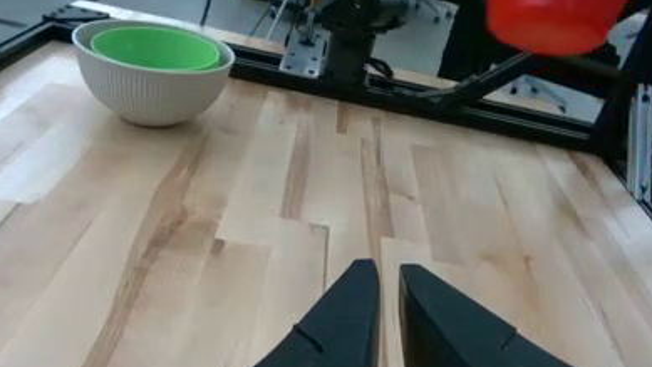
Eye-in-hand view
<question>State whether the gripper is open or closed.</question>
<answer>The gripper looks nearly closed, with only a narrow gap between its fingers.</answer>
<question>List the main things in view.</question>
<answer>Two nested bowls, a red object, a wooden tabletop, a black frame, gripper fingers</answer>
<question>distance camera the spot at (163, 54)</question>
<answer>23.0 inches.</answer>
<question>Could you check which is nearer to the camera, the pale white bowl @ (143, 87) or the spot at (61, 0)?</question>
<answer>The pale white bowl @ (143, 87).</answer>
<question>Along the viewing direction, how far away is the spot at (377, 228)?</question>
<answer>18.5 inches.</answer>
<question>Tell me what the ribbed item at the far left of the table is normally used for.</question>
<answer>It is normally used for holding or serving food.</answer>
